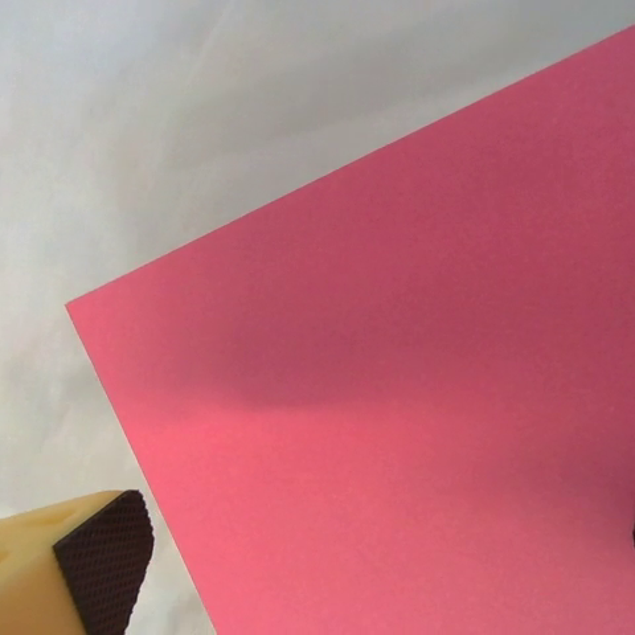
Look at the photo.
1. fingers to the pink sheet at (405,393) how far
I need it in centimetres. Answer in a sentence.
The gap between the jaw tips and the pink sheet at (405,393) is about 2.2 centimetres.
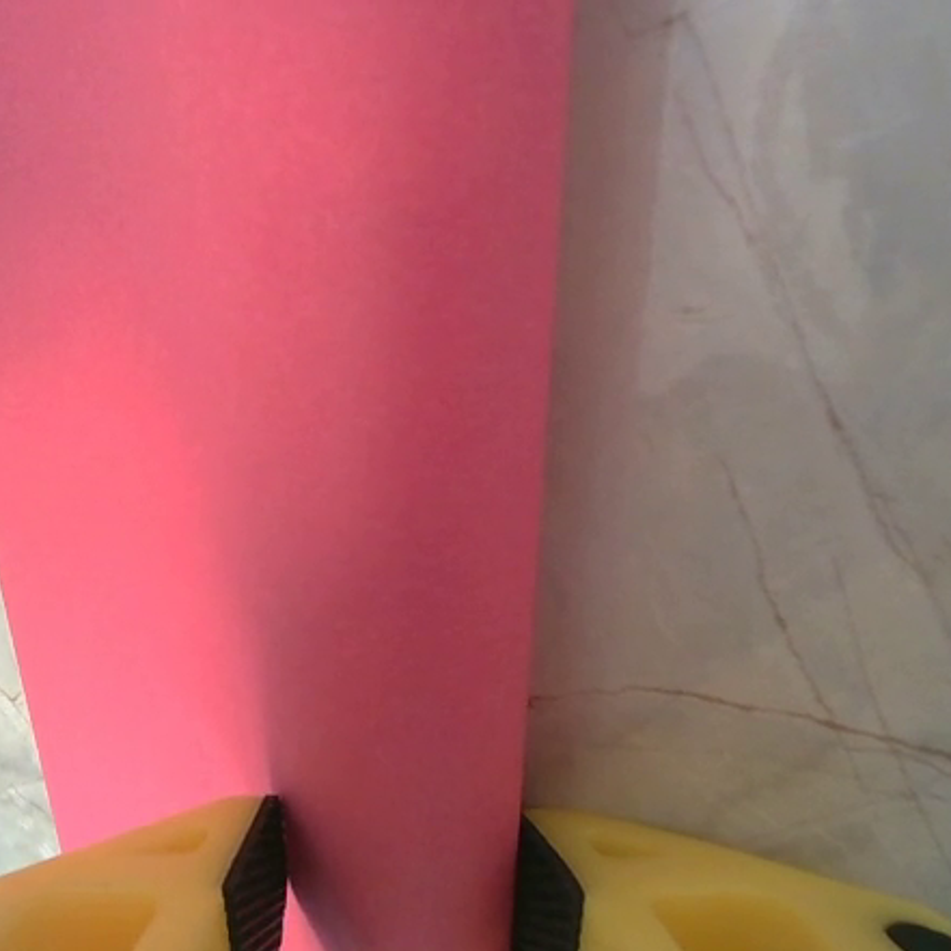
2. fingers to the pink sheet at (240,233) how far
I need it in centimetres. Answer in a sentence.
The gap between the jaw tips and the pink sheet at (240,233) is about 6.5 centimetres.
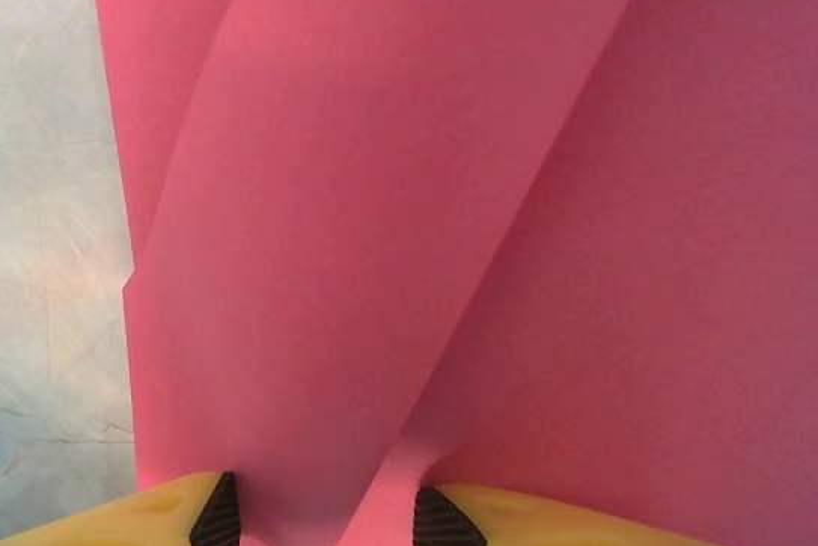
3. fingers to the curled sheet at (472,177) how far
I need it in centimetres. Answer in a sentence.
The gap between the jaw tips and the curled sheet at (472,177) is about 5.5 centimetres.
